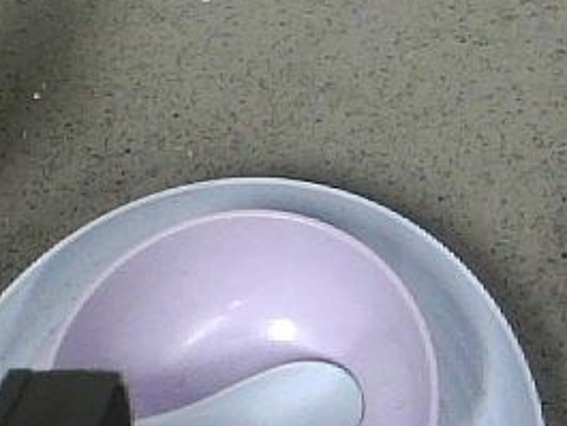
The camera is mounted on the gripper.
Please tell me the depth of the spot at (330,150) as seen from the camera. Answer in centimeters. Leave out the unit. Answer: 46.6
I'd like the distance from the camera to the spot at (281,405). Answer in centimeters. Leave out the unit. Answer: 39.9
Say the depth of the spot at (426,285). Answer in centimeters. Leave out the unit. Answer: 40.3
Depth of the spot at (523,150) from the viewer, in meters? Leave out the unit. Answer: 0.455
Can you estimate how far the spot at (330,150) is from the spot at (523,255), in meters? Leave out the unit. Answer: 0.096
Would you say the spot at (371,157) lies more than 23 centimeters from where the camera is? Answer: Yes
